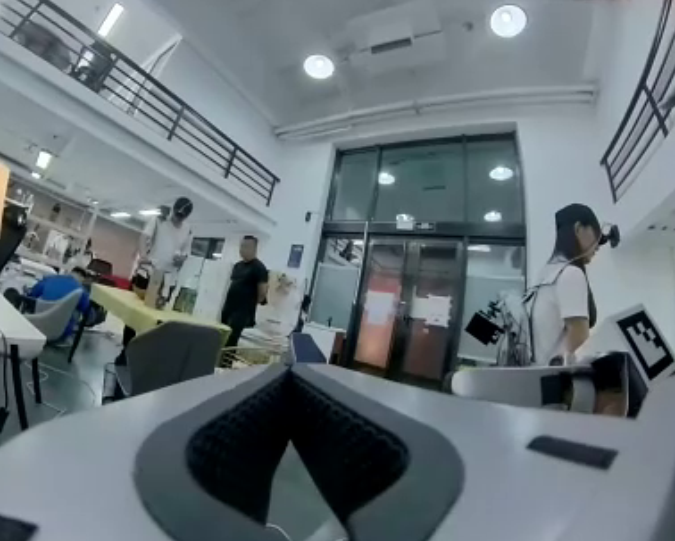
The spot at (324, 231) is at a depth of 481 centimeters.
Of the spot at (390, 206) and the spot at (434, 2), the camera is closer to the spot at (434, 2).
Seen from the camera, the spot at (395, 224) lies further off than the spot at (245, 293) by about 154 centimeters.
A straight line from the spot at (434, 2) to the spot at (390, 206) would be 314 centimeters long.
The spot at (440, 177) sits 434 centimeters from the camera.
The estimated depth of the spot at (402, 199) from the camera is 449 centimeters.
